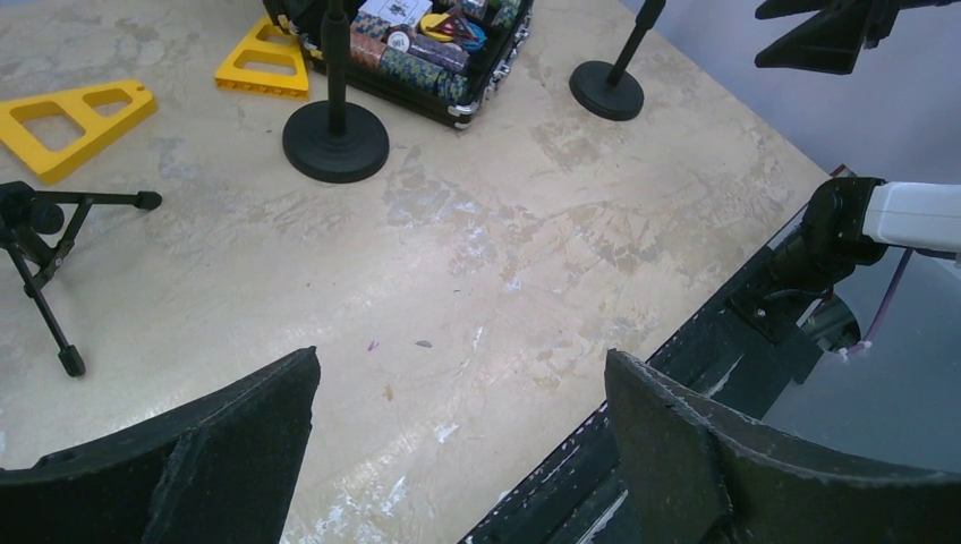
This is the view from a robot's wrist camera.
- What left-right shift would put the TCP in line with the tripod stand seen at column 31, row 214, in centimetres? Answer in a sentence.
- The lateral offset of the tripod stand seen at column 31, row 214 from the gripper fingertips is 30 cm to the left.
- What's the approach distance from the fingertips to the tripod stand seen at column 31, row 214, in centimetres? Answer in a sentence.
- Only counting the approach direction, the tripod stand seen at column 31, row 214 is forward of the fingertip plane by 16 cm.
